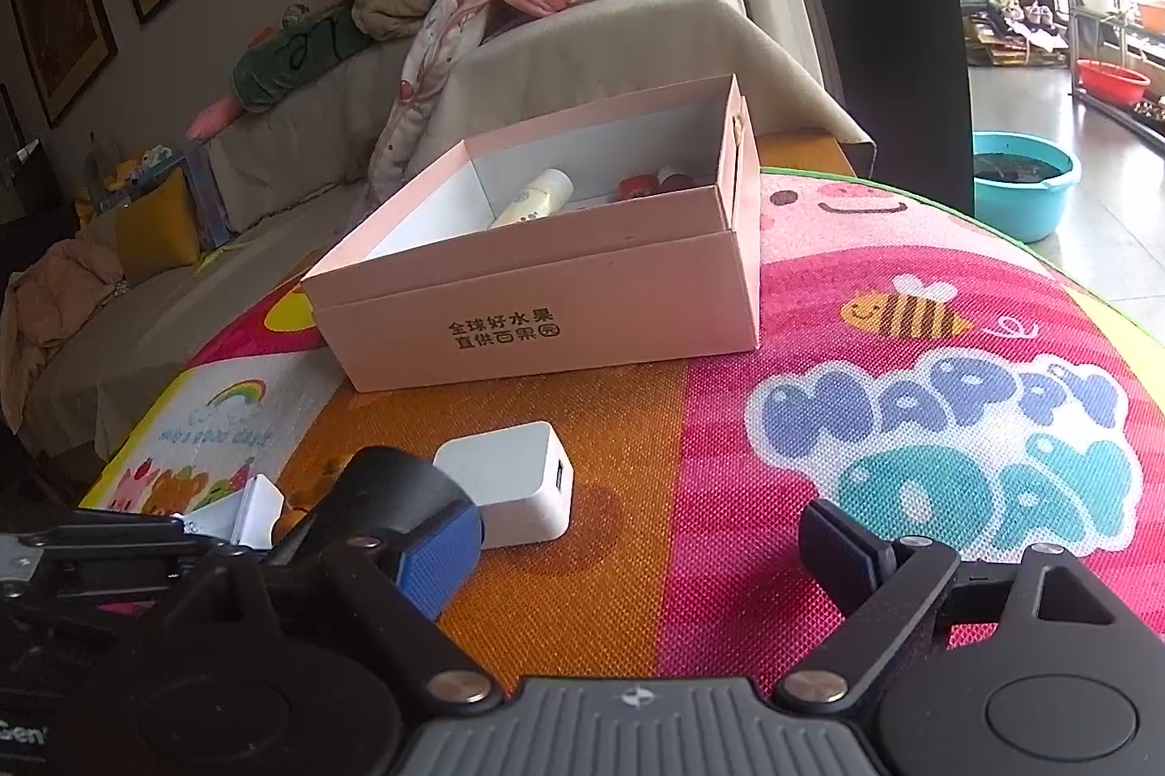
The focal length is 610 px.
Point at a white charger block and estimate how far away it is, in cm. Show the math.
Pixel: (516, 477)
Endpoints: (495, 430), (520, 545)
Span in the image = √((520 - 495)² + (545 - 430)²) = 118 px
Physical span ≈ 3.6 cm
Depth = focal length · physical span / span in the image = 610 · 3.6 / 118 = 18.6 cm
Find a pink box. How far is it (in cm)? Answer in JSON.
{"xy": [549, 307], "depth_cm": 23.2}
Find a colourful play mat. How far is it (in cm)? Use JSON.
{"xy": [937, 436], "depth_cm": 17.1}
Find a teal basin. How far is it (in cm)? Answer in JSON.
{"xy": [1026, 194], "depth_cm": 105.1}
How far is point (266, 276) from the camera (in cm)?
83.0
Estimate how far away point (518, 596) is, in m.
0.17
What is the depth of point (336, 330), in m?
0.26
